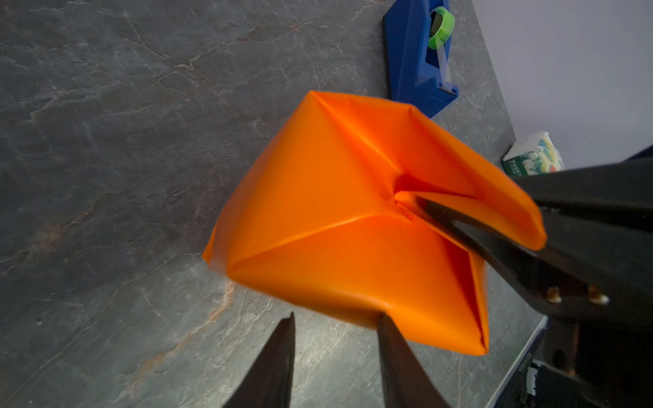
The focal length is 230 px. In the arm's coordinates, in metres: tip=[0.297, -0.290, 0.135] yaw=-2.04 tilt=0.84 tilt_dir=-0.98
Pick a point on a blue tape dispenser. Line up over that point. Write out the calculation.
Blue tape dispenser: pixel (417, 53)
Going straight down, the gripper lands at: (260, 296)
Error right in the picture ≈ 0.154 m
Error up in the picture ≈ 0.255 m
Picture right, in the arm's axes = (cos(yaw), sin(yaw)) = (cos(-2.04), sin(-2.04)) = (-0.452, -0.892)
Picture up, in the arm's axes = (-sin(yaw), cos(yaw)) = (0.892, -0.452)
Move = error right × picture right + error up × picture up = 0.154 × (-0.452, -0.892) + 0.255 × (0.892, -0.452) = (0.158, -0.253) m
Goal = tip + move = (0.297, -0.290) + (0.158, -0.253) = (0.455, -0.543) m
Length of the move = √(0.158² + (-0.253)²) = 0.298 m
Lined up already (within 0.02 m)? 0.298 ≥ 0.02, so no
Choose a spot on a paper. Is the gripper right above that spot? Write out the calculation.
Paper: pixel (336, 218)
Going straight down, the gripper lands at: (260, 296)
Error right in the picture ≈ -0.007 m, ignoring height (the point only appears right of the landing spot because of the viewpoint)
Error up in the picture ≈ 0.041 m
Picture right, in the arm's axes = (cos(yaw), sin(yaw)) = (cos(-2.04), sin(-2.04)) = (-0.452, -0.892)
Picture up, in the arm's axes = (-sin(yaw), cos(yaw)) = (0.892, -0.452)
Move = error right × picture right + error up × picture up = -0.007 × (-0.452, -0.892) + 0.041 × (0.892, -0.452) = (0.040, -0.012) m
Goal = tip + move = (0.297, -0.290) + (0.040, -0.012) = (0.337, -0.302) m
Length of the move = √(0.040² + (-0.012)²) = 0.042 m
Lined up (within 0.02 m)? 0.042 ≥ 0.02, so no
